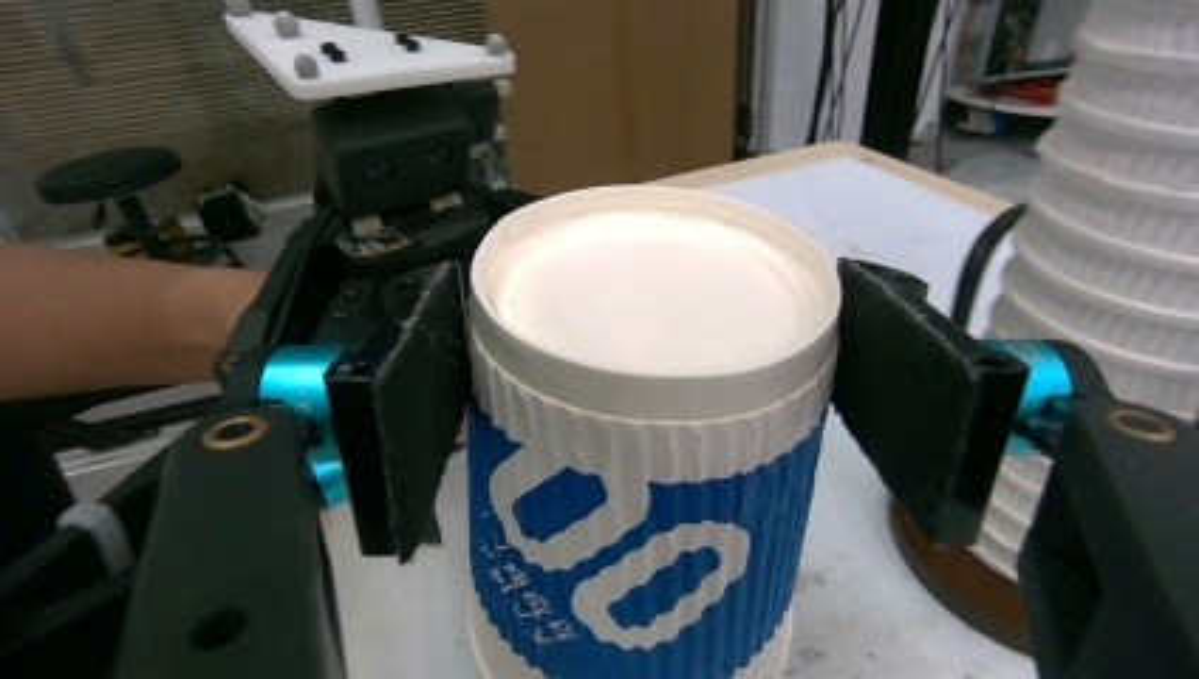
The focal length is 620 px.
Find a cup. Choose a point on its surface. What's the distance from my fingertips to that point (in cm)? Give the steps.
Where the fingertips would meet: at (647, 374), depth: about 11.2 cm
Cup: at (654, 295), depth: about 9.5 cm
Forward = object depth - fingertip depth = 9.5 - 11.2 = -1.7 cm
Right of the fingertips: about 0.0 cm
Down from the fingertips: about -1.3 cm
Distance = sqrt(forward^2 + right^2 + down^2) = sqrt((-1.7)^2 + 0.0^2 + (-1.3)^2) = 2.1 cm
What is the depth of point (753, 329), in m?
0.090
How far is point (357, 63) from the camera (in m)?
0.169
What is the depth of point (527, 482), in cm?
9.0
